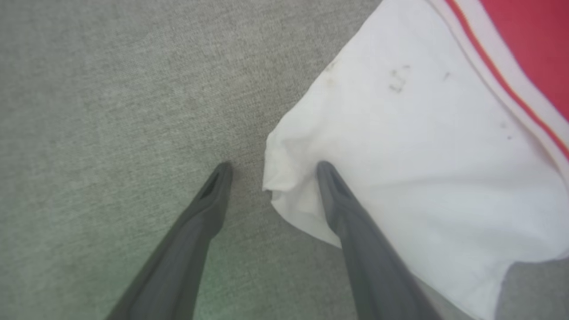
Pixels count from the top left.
The depth of the spot at pixel x=186, y=260 is 6.3 cm.
In this image, the depth of the spot at pixel x=448, y=26 is roughly 10.6 cm.
In camera coordinates, the spot at pixel x=133, y=240 has a depth of 9.2 cm.
The range from the camera to the spot at pixel x=436, y=216 is 10.1 cm.
